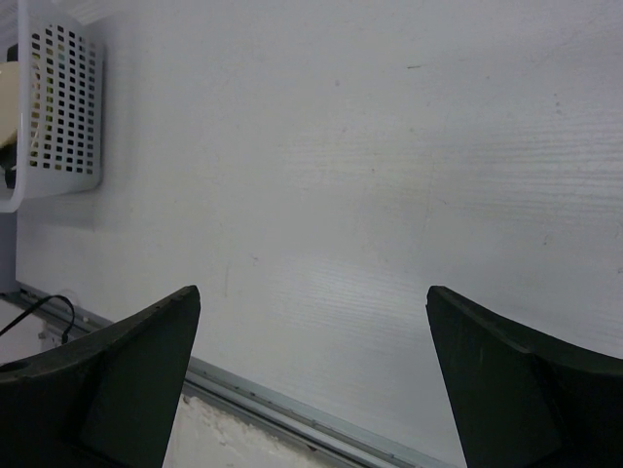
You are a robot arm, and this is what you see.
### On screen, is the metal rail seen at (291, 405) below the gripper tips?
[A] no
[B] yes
B

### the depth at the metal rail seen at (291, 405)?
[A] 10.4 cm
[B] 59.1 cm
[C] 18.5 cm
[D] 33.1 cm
D

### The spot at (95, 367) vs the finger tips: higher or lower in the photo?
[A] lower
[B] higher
A

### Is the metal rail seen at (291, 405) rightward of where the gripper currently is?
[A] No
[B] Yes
A

